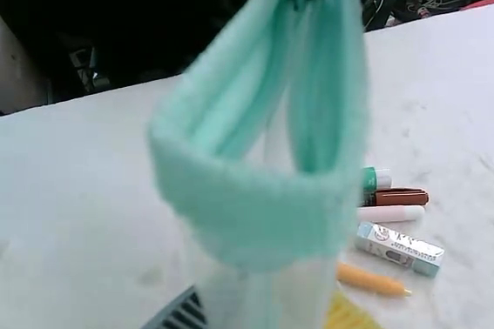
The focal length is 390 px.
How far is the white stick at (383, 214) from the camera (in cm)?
30.3
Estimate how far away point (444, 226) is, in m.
0.301
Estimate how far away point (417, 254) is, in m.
0.270
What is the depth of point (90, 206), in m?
0.341
